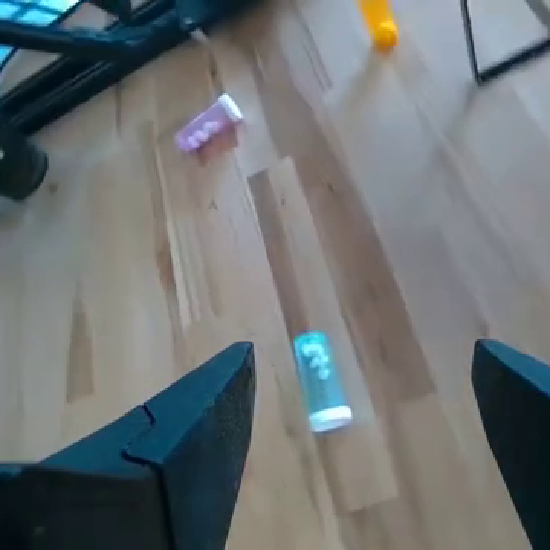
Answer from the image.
As the frame is displayed, does the bottle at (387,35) sit down or up from the white cap at (330,419)? -> up
If we moved the bottle instead of the camera, which way sideways would it need to go to be horizontally centred in the photo? -> left
Would a 0.9 m advance of the gripper push its fingertips past the spot where they're even with the bottle? True or false? -> true
